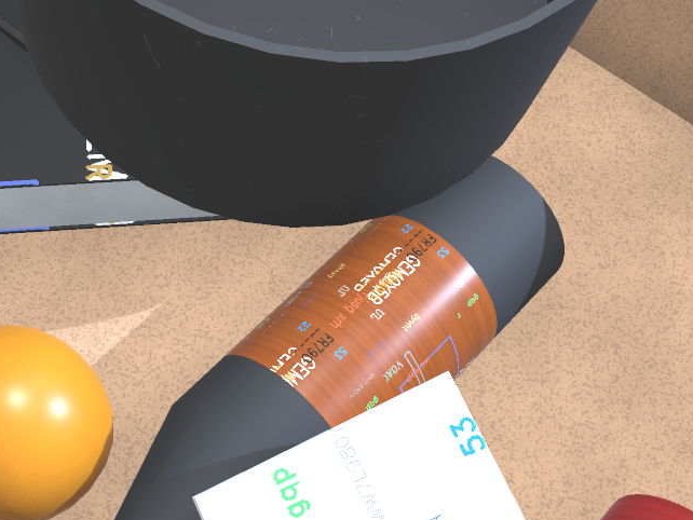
- Please report the distance between the lens and point (676, 204). Report lengths in cm. No need to be exact. Answer in JSON.
- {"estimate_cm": 53}
- Depth reading at point (679, 422) in cm? No need to be exact. Answer in JSON.
- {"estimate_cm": 47}
- I need to know which of point (215, 354) and point (507, 113) is farther from the camera. Answer in JSON.
- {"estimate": "point (215, 354)"}
